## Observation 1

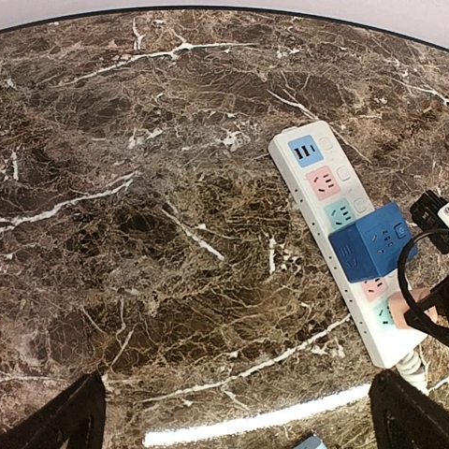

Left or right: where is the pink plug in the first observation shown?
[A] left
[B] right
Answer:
B
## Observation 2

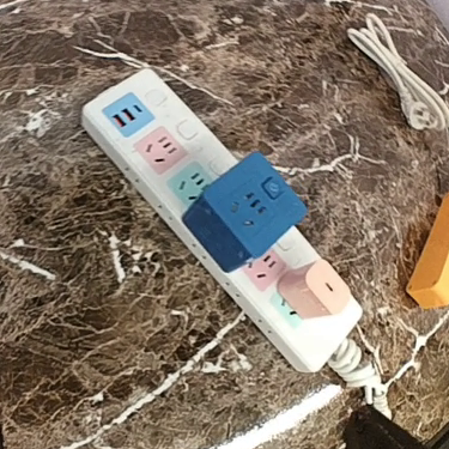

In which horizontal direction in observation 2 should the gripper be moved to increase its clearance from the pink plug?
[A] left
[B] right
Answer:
A
